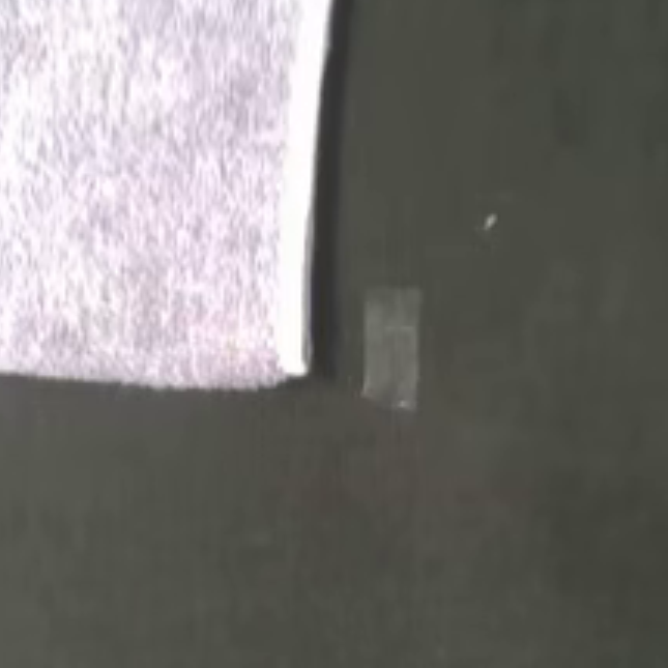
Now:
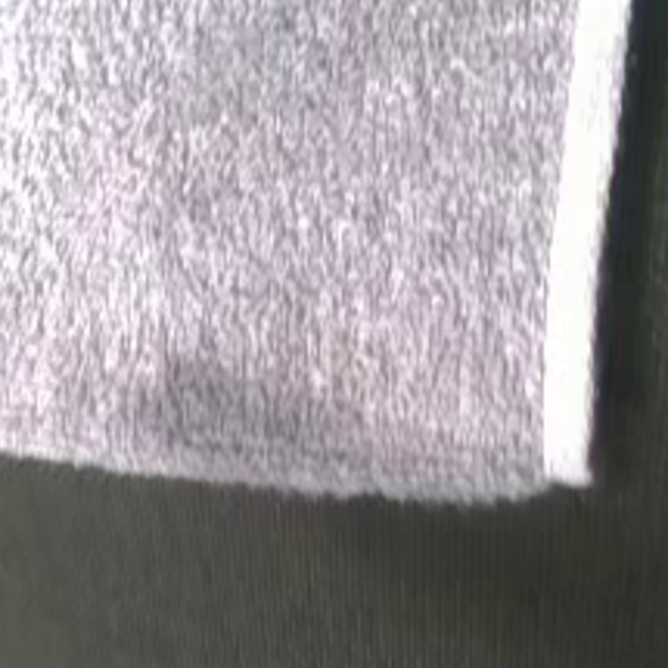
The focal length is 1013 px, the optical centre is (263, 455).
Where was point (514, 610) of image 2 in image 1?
[271, 462]
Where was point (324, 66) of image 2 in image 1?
[175, 152]
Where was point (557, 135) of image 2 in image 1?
[284, 189]
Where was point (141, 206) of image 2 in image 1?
[74, 220]
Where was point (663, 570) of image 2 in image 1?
[348, 431]
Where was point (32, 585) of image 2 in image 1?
out of view
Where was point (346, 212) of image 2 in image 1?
[183, 226]
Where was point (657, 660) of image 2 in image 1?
[349, 489]
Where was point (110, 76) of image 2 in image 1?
[64, 151]
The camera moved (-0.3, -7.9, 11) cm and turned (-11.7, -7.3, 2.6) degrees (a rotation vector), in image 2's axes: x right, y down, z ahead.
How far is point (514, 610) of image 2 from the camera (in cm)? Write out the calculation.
Same point in image 1: (271, 462)
Lens distortion: small
With the camera's turn undone = (271, 462) rotated by (11.7, 7.3, -2.6) degrees = (398, 248)
Shift in y = 248 − 610 = -362 px
Pixels from centre = 248 − 455 = -207 px
Depth = (focal length × move down − pixels from centre × move ahead) / shift = (1013 × (-7.9) − (-207) × 11) / (-362) = (-8002.7 − (-2277)) / (-362) = -5725.7 / (-362) = 15.8 cm
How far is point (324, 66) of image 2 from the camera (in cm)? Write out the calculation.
Same point in image 1: (175, 152)
Lens distortion: small
With the camera's turn undone = (175, 152) rotated by (11.7, 7.3, -2.6) degrees = (283, -88)
Shift in y = -88 − 66 = -154 px
Pixels from centre = -88 − 455 = -543 px
Depth = (focal length × move down − pixels from centre × move ahead) / shift = (1013 × (-7.9) − (-543) × 11) / (-154) = (-8002.7 − (-5973)) / (-154) = -2029.7 / (-154) = 13.2 cm
